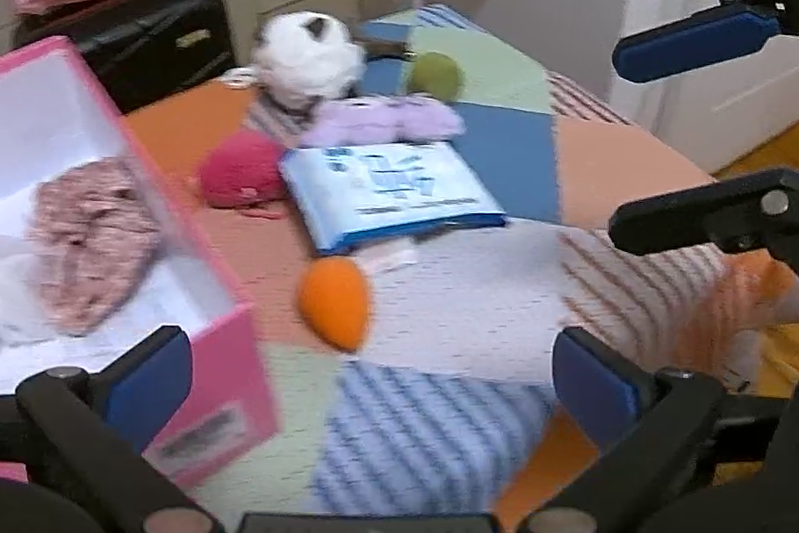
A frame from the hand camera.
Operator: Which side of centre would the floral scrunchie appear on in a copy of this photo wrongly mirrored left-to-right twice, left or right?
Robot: left
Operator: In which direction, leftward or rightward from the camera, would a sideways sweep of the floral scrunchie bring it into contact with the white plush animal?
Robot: rightward
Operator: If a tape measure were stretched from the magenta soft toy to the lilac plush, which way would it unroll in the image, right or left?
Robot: right
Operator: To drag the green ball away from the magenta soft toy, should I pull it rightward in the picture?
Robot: yes
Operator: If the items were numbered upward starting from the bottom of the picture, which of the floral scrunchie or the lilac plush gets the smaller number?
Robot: the floral scrunchie
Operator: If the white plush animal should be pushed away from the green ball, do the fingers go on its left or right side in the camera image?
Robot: right
